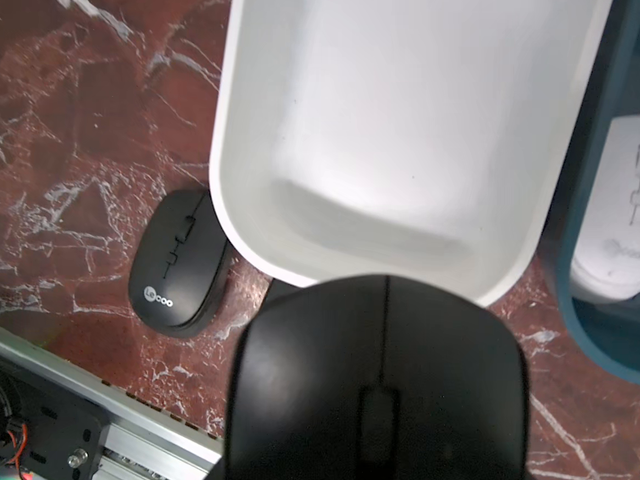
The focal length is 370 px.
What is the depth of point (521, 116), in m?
0.21
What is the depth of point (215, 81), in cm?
24.7
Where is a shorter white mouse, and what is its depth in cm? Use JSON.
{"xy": [635, 208], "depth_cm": 19.4}
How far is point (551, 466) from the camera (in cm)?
25.3
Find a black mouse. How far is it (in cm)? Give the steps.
Location: (177, 277)
Opposite edges: (135, 251), (226, 272)
Apparent size = sqrt((226 - 135)**2 + (272 - 251)**2) = 93 px
Real size ~ 6.1 cm
Distance from the camera = focal length * real size / apparent size = 370 * 6.1 / 93 = 24.3 cm
